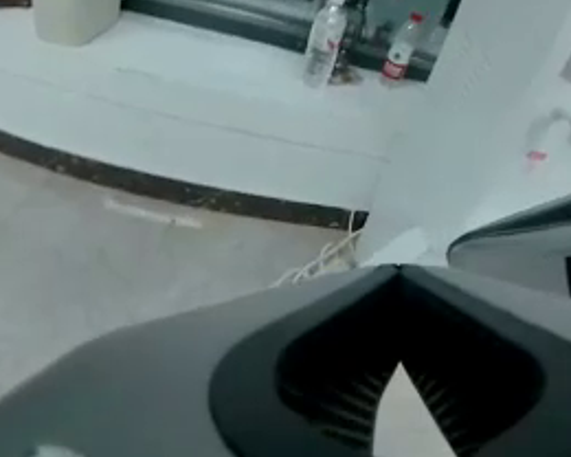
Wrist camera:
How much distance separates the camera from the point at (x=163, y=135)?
0.786 m
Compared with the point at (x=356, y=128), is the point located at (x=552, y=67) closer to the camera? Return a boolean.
True
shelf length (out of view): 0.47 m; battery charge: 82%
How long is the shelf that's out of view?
The shelf is 0.47 m long.
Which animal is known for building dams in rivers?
The beaver.
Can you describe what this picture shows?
A dark gripper is in the foreground, with a pale floor, a white ledge with bottles on it, and some light-coloured cables beyond.
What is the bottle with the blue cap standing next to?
No bottle has a blue cap; one has a red cap.
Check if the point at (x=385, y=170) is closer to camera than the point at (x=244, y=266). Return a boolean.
True
